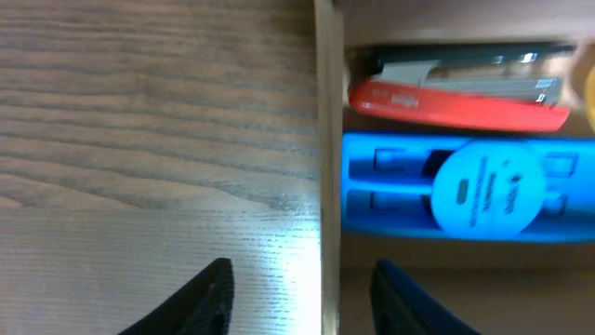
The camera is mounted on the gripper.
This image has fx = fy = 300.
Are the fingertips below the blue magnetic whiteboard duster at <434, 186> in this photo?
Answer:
yes
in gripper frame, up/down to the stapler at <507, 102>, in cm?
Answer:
up 3.8 centimetres
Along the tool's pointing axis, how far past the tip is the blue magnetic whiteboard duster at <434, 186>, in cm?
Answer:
5.7 centimetres
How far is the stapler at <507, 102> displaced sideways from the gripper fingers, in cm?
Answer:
right 9.8 centimetres
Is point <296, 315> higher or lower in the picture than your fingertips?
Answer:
lower
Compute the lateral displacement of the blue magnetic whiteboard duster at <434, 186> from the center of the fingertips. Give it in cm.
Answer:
right 6.7 centimetres
